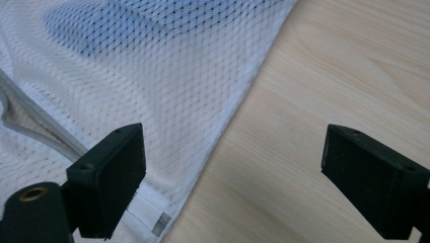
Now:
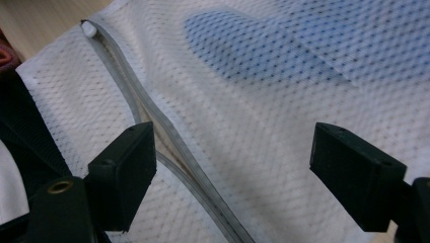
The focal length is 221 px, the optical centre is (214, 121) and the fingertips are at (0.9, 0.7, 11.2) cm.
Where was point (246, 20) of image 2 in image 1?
[88, 2]
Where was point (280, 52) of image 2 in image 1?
[115, 19]
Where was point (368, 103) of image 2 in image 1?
[197, 42]
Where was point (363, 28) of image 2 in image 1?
out of view
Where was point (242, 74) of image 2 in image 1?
[91, 46]
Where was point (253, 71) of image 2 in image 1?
[98, 41]
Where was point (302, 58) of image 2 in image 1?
[131, 18]
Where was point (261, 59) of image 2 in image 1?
[102, 29]
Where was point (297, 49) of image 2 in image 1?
[125, 12]
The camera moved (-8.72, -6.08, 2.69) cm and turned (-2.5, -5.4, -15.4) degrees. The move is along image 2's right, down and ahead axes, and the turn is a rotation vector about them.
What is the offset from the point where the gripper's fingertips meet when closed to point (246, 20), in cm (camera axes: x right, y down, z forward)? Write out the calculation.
In image 1: (88, 2)
Lens distortion: small
Without the rotation = (88, 2) rotated by (2.5, 5.4, 15.4) degrees = (147, -32)
Parallax in x = 147 − 246 = -99 px
Pixels from centre = 147 − 214 = -67 px
Depth = (focal length × move right − pixels from centre × move ahead) ÷ parallax = (221 × (-8.72) − (-67) × 2.69) ÷ (-99) = (-1927.12 − (-180.23)) ÷ (-99) = -1746.89 ÷ (-99) = 17.6 cm
Right of the camera = (x − centre x) × depth ÷ focal length = (246 − 214) × 17.6 ÷ 221 = 2.5 cm
Down from the camera = (y − centre y) × depth ÷ focal length = (20 − 121) × 17.6 ÷ 221 = -8.0 cm
From the fingertips = (right, down, depth) − fingertips = (2.5, -8.0, 17.6) − (0.9, 0.7, 11.2) = (1.6, -8.7, 6.4) cm
Between the fingers? no
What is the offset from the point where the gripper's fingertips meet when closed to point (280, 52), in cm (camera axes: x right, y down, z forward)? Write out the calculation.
In image 1: (115, 19)
Lens distortion: small
Without the rotation = (115, 19) rotated by (2.5, 5.4, 15.4) degrees = (168, -9)
Parallax in x = 168 − 280 = -112 px
Pixels from centre = 168 − 214 = -46 px
Depth = (focal length × move right − pixels from centre × move ahead) ÷ parallax = (221 × (-8.72) − (-46) × 2.69) ÷ (-112) = (-1927.12 − (-123.74)) ÷ (-112) = -1803.38 ÷ (-112) = 16.1 cm
Right of the camera = (x − centre x) × depth ÷ focal length = (280 − 214) × 16.1 ÷ 221 = 4.8 cm
Down from the camera = (y − centre y) × depth ÷ focal length = (52 − 121) × 16.1 ÷ 221 = -5.0 cm
From the fingertips = (right, down, depth) − fingertips = (4.8, -5.0, 16.1) − (0.9, 0.7, 11.2) = (3.9, -5.7, 4.9) cm
Between the fingers? no
